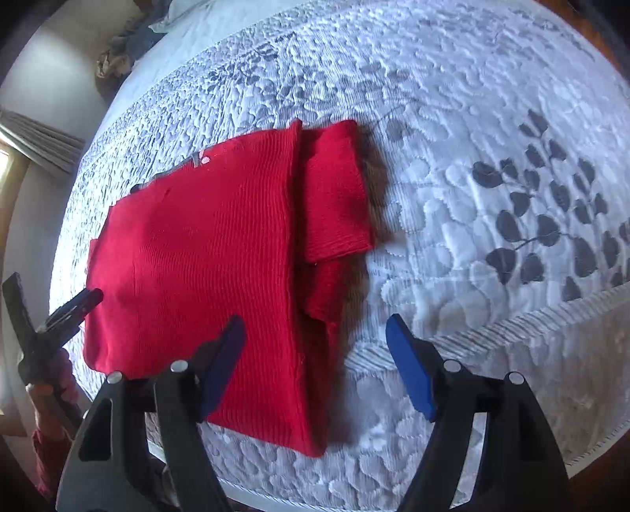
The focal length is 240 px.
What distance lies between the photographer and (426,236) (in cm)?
13.8

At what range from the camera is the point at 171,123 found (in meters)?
0.340

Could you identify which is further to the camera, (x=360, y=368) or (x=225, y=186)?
(x=225, y=186)

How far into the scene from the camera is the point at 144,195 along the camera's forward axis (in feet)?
0.914

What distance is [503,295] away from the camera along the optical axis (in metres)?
0.114

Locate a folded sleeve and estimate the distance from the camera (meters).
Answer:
(339,197), 0.152 meters

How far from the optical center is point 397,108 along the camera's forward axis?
165 mm

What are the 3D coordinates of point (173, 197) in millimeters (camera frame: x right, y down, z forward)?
(-171, -74, 249)

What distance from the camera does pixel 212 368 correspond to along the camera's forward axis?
0.076 meters

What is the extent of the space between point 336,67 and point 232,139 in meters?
0.147

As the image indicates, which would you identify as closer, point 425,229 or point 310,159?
point 425,229

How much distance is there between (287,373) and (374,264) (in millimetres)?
88

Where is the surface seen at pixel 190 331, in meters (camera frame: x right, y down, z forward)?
(-0.103, 0.060, 0.174)

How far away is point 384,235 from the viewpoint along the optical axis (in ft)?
0.489

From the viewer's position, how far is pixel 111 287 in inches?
9.71

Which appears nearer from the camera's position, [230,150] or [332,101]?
[332,101]

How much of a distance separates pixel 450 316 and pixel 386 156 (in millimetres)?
118

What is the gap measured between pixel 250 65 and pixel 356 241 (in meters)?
0.362
